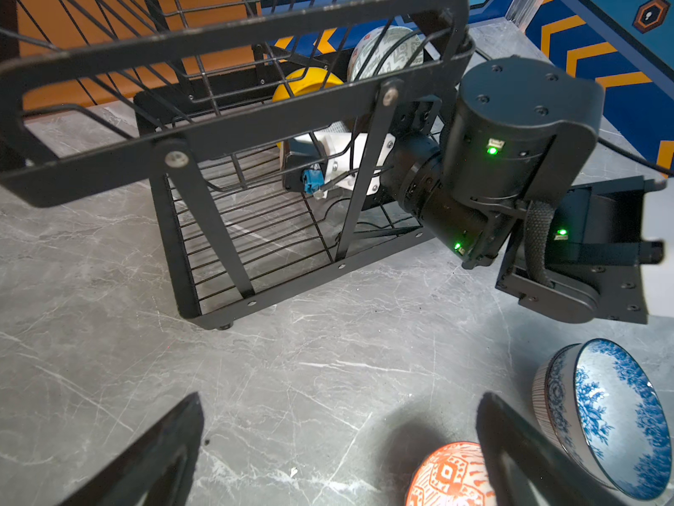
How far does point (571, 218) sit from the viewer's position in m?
0.183

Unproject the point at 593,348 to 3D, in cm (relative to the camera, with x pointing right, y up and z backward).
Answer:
(25.5, -8.9, -27.8)

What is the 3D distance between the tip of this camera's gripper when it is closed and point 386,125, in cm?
12.5

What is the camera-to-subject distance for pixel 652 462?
0.831 ft

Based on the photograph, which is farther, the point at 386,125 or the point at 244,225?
the point at 244,225

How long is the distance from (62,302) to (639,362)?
2.234 ft

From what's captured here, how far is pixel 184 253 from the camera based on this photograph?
1.059 feet

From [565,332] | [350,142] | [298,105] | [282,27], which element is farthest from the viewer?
[565,332]

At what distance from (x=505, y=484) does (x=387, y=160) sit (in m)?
0.211

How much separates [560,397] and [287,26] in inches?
12.93

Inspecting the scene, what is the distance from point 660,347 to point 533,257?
1.191ft

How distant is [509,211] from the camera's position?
0.587 feet

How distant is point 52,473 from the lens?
0.857ft

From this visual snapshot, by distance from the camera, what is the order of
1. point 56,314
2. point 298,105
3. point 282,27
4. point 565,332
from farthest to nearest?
point 565,332, point 56,314, point 298,105, point 282,27

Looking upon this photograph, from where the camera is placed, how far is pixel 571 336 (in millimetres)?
353

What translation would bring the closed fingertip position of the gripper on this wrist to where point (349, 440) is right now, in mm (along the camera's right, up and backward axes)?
(12, -129, -197)

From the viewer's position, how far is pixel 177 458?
3.14 inches

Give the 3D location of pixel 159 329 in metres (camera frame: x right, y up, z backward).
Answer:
(-0.192, -0.077, -0.313)

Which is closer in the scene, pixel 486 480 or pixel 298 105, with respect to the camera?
pixel 298 105

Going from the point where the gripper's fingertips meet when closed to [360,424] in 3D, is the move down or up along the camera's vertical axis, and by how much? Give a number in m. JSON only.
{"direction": "down", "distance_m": 0.117}

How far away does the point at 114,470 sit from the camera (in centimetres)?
6.4

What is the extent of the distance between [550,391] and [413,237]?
0.189 metres

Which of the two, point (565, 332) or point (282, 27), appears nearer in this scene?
point (282, 27)

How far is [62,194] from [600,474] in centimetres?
38.1

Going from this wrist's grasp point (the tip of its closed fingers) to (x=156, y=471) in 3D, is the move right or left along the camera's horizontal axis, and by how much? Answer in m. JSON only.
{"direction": "left", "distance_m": 0.045}

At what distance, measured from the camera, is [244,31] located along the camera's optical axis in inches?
3.66

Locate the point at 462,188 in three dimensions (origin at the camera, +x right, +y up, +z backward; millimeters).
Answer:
(80, 39, -177)
